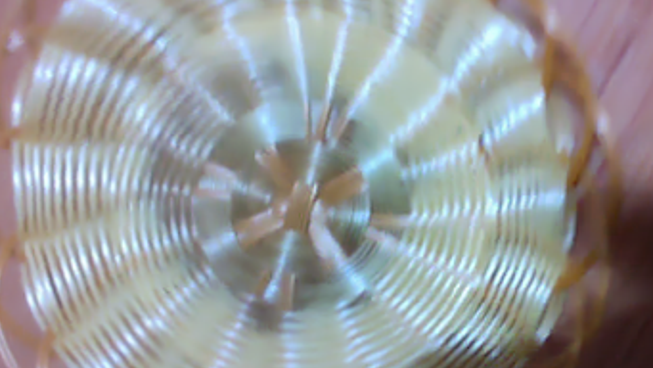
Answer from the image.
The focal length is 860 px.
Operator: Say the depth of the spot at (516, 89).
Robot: 31.1cm
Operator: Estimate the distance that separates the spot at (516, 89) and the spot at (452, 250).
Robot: 6.4cm
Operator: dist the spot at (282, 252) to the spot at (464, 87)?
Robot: 9.2cm
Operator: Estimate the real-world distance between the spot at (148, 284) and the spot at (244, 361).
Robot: 4.7cm
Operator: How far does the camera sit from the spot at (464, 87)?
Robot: 31.4cm
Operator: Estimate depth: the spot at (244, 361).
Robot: 33.7cm
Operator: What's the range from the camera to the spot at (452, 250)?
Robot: 31.9cm
